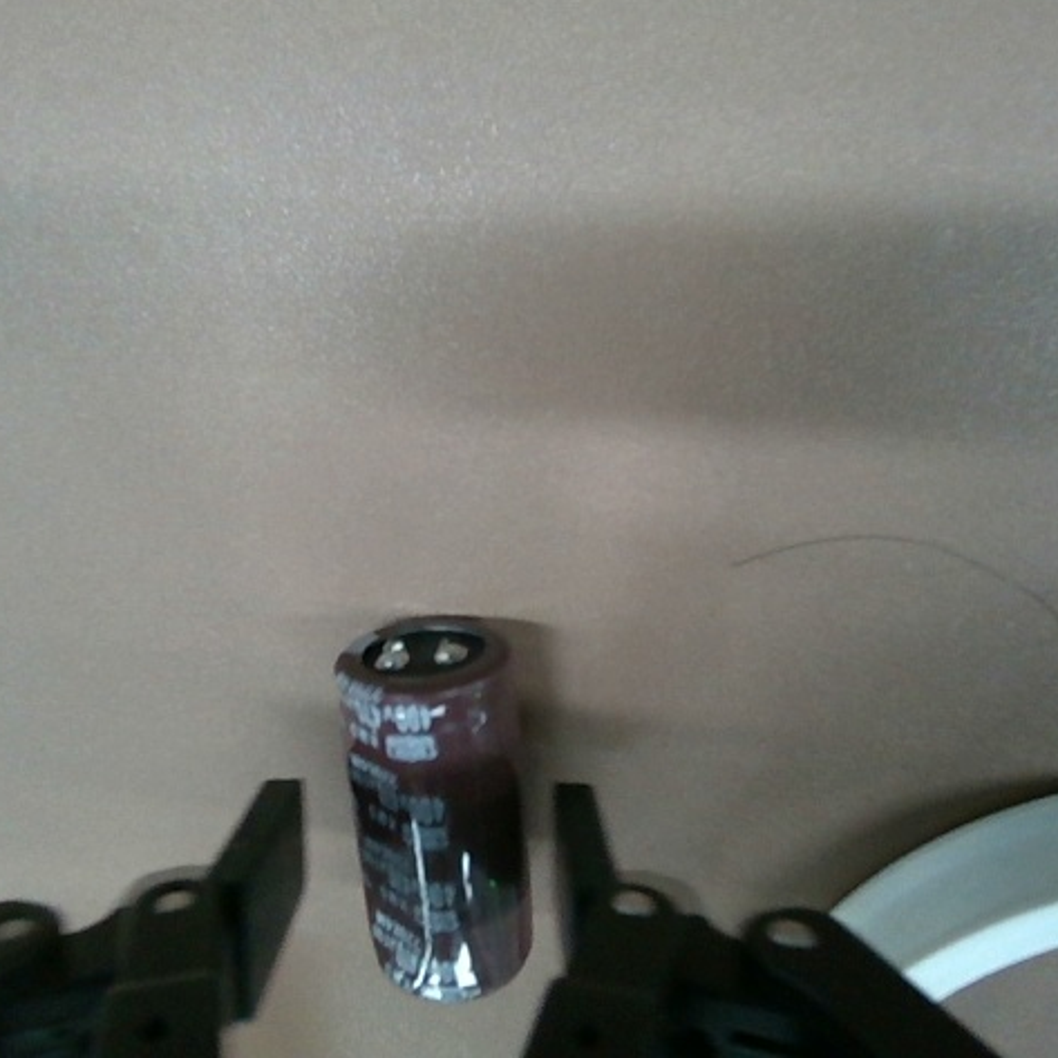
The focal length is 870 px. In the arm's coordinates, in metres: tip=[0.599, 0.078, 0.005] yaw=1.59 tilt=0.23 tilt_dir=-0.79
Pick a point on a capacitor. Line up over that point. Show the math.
Capacitor: at (432, 810)
Spot straight below the gripper: (424, 858)
Gap right in the image ≈ 0.006 m
Gap up in the image ≈ 0.022 m
Image right, in the arm's axes = (cos(yaw), sin(yaw)) = (cos(1.59), sin(1.59)) = (-0.019, 1.000)
Image up, in the arm's axes = (-sin(yaw), cos(yaw)) = (-1.000, -0.019)
Move = gap right * image right + gap up * image up = 0.006 * (-0.019, 1.000) + 0.022 * (-1.000, -0.019) = (-0.022, 0.006) m
Goal = tip + move = (0.599, 0.078) + (-0.022, 0.006) = (0.577, 0.084) m
Distance to move = sqrt((-0.022)^2 + 0.006^2) = 0.023 m
Lined up before the move (within 0.02 m)? 0.023 >= 0.02, so no
